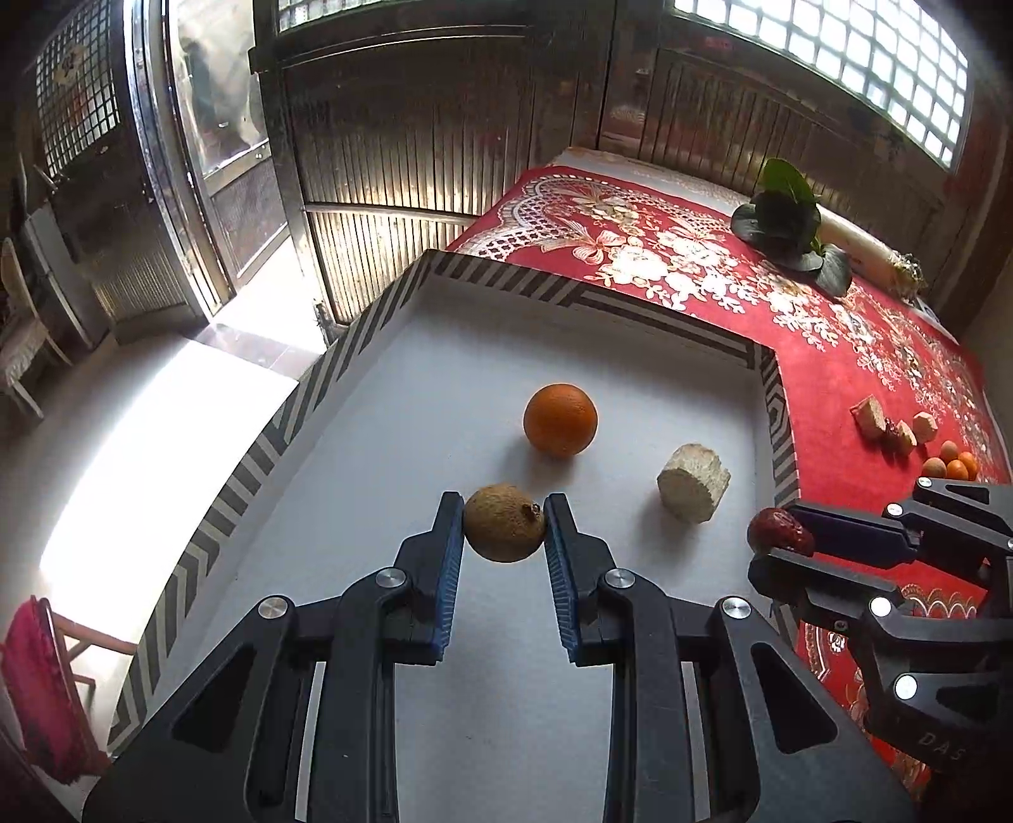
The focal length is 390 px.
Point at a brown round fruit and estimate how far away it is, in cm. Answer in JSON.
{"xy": [504, 524], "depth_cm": 10.7}
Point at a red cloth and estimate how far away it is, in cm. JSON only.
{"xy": [627, 238], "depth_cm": 32.4}
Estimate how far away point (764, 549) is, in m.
0.10
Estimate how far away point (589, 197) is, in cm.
38.4
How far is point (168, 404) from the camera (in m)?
1.12
